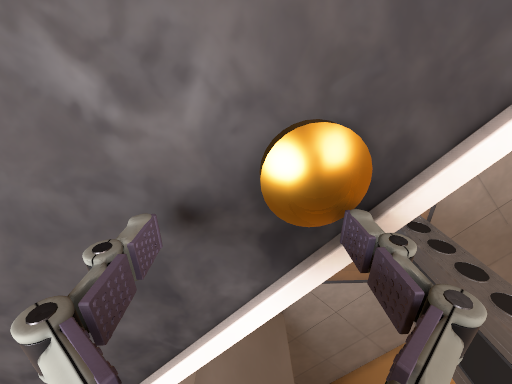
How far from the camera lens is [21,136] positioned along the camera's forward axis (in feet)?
0.43

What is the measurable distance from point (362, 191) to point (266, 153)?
0.06 m

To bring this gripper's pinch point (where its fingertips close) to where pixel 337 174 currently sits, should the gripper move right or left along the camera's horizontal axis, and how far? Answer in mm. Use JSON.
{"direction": "right", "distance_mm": 45}

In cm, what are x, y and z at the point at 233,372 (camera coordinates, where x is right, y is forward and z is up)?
(-7.6, 79.9, -61.4)

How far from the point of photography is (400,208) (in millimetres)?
144

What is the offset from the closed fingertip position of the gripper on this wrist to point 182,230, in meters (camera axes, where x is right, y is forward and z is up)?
(-0.048, 0.021, -0.005)

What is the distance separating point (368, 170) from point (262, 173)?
0.194 feet

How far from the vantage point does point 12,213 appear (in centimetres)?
15.0

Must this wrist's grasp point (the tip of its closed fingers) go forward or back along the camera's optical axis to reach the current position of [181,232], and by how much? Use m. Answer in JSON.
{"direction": "forward", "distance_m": 0.022}

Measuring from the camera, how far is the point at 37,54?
115 millimetres

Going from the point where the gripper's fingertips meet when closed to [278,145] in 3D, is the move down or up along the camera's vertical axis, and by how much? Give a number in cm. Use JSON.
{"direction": "up", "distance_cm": 4.5}

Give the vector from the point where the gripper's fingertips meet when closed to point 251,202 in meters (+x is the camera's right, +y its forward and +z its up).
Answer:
(-0.001, 0.014, 0.014)

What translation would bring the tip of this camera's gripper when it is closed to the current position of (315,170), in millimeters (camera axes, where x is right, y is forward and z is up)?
(33, -16, 32)

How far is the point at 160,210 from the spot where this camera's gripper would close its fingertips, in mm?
62

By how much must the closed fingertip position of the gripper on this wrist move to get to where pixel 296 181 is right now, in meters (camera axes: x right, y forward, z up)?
(0.024, -0.013, 0.026)

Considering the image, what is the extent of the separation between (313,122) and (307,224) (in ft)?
0.20

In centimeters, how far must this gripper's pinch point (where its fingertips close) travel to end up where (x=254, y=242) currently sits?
3.1

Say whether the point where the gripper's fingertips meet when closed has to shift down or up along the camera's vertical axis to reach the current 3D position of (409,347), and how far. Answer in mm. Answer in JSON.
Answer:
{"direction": "down", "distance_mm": 22}

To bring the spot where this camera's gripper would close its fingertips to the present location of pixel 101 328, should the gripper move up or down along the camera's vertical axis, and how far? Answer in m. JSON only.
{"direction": "down", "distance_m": 0.028}

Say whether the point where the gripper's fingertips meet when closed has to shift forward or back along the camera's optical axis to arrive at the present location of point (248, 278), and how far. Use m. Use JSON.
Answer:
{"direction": "forward", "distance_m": 0.041}
